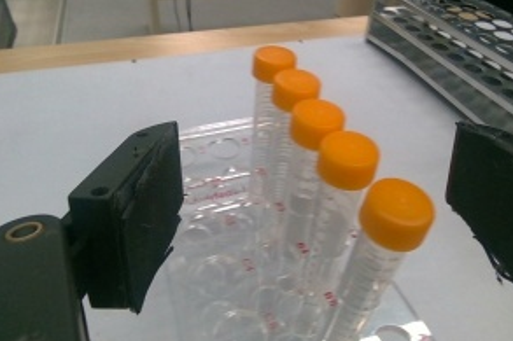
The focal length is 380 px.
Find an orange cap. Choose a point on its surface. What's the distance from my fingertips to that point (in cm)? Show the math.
Where the fingertips would meet: pixel (310, 146), depth ≈ 11.2 cm
Orange cap: pixel (396, 212), depth ≈ 10.8 cm
Ahead = object depth − fingertip depth = 10.8 − 11.2 = -0.4 cm
Right of the fingertips ≈ 2.4 cm
Down from the fingertips ≈ 1.9 cm
Straight-line distance = √(ahead² + right² + down²) = √((-0.4)² + 2.4² + 1.9²) = 3.1 cm
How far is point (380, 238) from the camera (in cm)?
11.1
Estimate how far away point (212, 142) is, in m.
0.20
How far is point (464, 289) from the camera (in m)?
0.23
